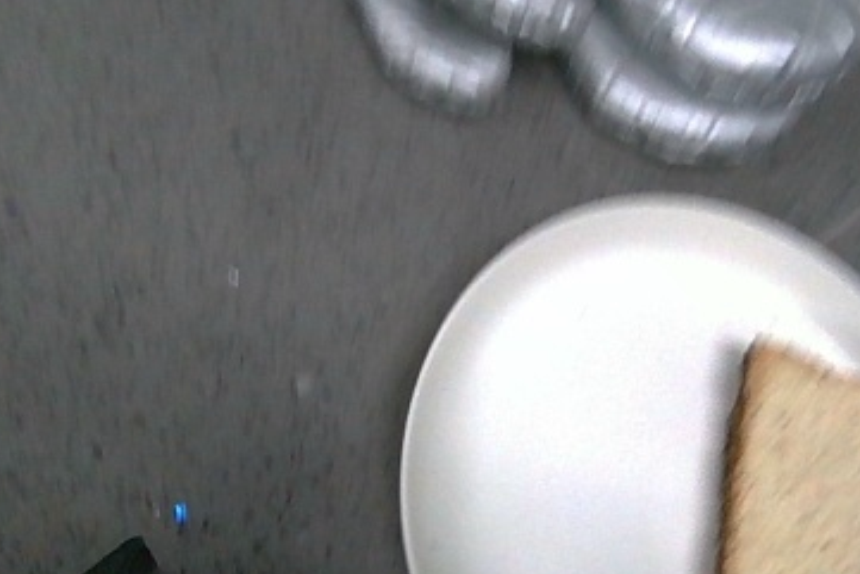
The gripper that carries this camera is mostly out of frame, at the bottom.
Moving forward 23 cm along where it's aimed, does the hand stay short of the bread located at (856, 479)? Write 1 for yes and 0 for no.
0

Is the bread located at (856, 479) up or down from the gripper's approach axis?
To aim directly at the bread located at (856, 479), the end effector must shift, in its own frame, down.

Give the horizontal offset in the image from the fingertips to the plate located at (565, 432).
Lining my fingers up with the plate located at (565, 432) takes a sideways move of 0.9 in right.

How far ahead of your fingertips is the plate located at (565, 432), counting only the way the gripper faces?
The remaining forward travel before the fingers are even with the plate located at (565, 432) is 6.3 in.

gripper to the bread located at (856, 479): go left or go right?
To reach the bread located at (856, 479), the hand has to go right.

